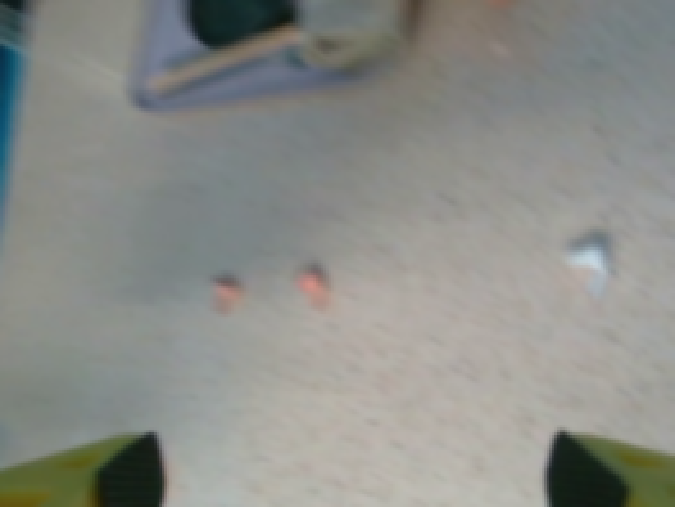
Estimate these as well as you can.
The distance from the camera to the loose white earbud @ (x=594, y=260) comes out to 299 millimetres.
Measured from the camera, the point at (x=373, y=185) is 387 millimetres away.
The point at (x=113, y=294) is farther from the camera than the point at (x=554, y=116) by 202 millimetres.
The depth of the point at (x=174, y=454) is 444 millimetres.
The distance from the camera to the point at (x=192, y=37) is 523 millimetres.
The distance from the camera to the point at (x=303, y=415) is 383 millimetres.
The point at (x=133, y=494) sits 85 millimetres from the camera.
